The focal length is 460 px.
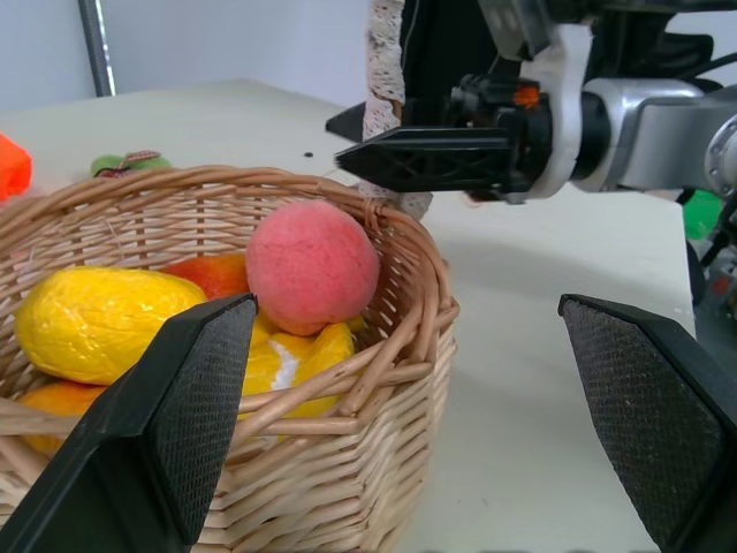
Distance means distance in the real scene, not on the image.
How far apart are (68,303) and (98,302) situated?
1.1cm

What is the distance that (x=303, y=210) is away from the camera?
21.3 cm

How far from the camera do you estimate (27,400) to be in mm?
174

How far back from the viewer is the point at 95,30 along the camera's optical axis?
84.6cm

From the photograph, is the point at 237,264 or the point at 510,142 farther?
the point at 237,264

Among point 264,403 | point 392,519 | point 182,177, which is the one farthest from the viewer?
point 182,177

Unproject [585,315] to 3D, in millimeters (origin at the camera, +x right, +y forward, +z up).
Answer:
(44, 91, -8)

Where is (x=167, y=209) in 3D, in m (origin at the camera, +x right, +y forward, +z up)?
(-0.114, 0.255, 0.039)

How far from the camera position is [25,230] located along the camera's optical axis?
207mm

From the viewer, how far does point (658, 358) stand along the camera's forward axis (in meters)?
0.07

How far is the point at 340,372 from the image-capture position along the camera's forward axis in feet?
0.41

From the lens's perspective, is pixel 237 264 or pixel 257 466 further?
pixel 237 264

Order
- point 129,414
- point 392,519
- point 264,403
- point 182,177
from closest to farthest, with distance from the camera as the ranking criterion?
point 129,414
point 264,403
point 392,519
point 182,177

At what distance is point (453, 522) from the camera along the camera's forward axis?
7.73 inches

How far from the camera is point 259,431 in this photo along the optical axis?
108mm

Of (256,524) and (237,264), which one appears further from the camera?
(237,264)

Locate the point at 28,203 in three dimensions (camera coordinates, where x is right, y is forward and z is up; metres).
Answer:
(-0.159, 0.208, 0.035)

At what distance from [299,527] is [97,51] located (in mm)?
1014

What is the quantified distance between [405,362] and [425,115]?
0.14 m

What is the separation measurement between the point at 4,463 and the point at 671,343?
14.4 centimetres

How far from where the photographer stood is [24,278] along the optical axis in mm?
210

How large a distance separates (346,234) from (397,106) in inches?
2.47

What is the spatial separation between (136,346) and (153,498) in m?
0.14
